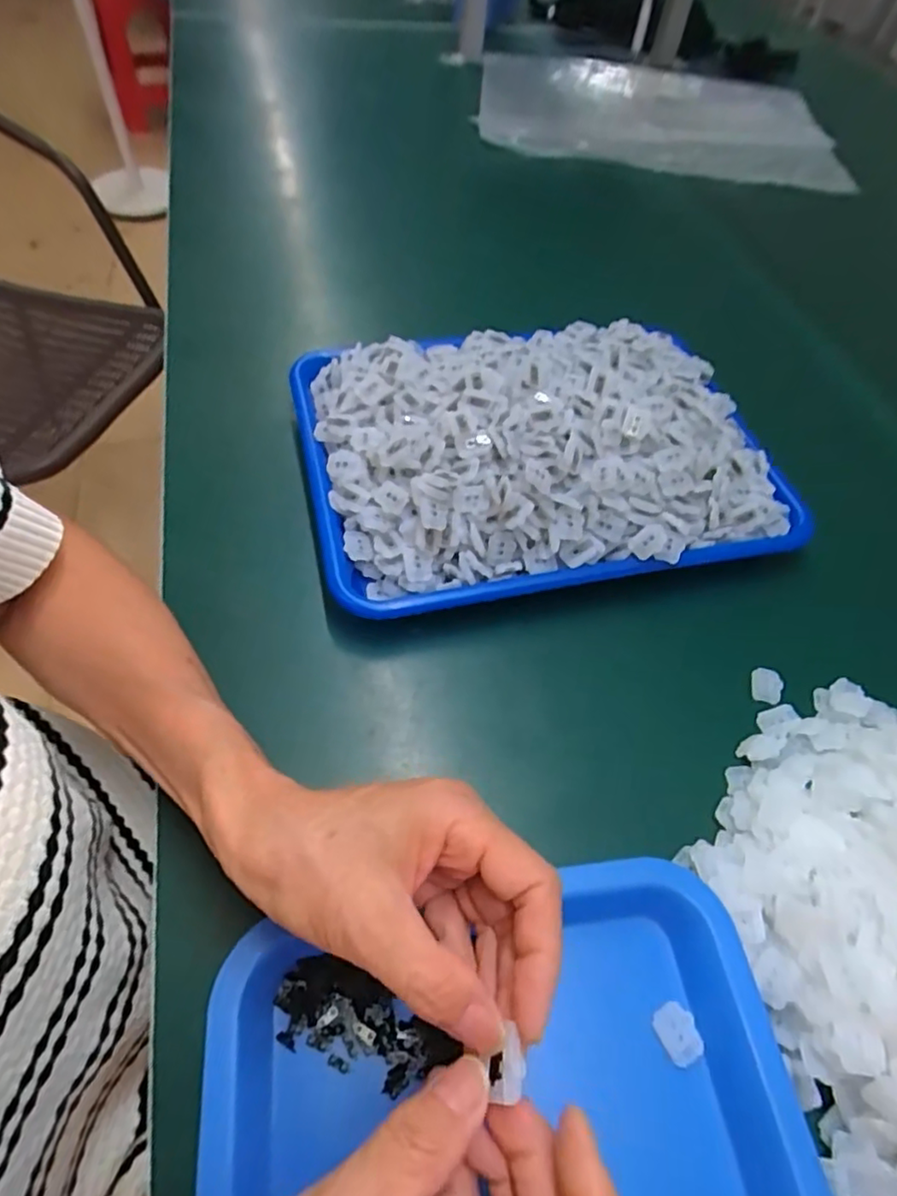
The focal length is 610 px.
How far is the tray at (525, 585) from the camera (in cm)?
42.0
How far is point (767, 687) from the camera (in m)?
0.37
